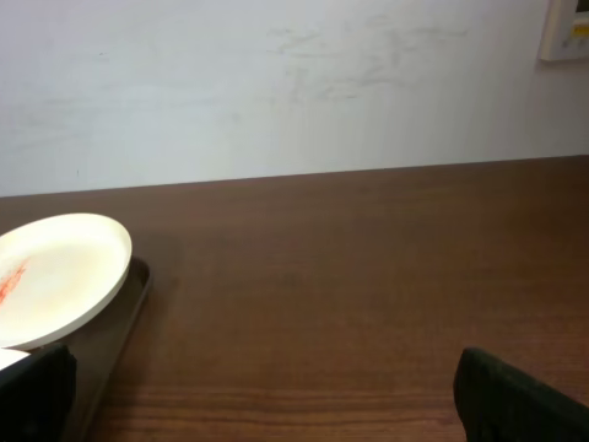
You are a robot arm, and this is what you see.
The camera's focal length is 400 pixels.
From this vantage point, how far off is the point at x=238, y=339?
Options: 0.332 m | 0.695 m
0.332 m
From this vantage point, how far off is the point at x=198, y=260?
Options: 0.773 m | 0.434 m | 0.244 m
0.434 m
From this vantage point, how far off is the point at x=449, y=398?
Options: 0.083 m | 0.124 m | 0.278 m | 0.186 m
0.278 m
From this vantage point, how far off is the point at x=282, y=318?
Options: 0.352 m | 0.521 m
0.352 m
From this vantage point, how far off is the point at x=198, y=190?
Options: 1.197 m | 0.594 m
0.594 m
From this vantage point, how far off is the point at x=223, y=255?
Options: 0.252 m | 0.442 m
0.442 m
